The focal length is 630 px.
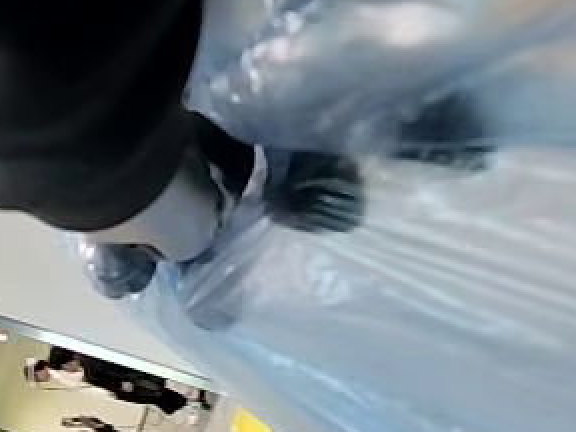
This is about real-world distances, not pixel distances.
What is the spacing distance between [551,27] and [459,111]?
0.093 feet

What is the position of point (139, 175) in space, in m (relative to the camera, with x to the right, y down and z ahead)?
(-0.021, -0.006, 0.087)

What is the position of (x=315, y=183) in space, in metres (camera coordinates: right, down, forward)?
(0.007, -0.009, 0.170)

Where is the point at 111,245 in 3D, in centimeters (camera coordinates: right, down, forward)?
(-4.3, 0.7, 15.0)

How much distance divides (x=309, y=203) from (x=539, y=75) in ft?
0.192

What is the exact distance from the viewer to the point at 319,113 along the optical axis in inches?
6.17

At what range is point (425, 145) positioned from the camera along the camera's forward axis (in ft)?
0.569

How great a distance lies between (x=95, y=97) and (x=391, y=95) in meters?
0.106

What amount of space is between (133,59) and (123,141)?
0.038 feet

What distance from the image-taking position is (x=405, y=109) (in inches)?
6.33

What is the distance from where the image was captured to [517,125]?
0.151 m

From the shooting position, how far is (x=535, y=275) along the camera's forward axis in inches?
5.59

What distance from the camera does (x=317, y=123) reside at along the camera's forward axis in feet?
0.521

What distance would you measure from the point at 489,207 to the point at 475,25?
50mm

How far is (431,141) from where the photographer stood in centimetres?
17.1

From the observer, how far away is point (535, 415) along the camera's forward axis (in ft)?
0.468

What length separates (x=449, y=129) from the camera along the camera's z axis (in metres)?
0.163
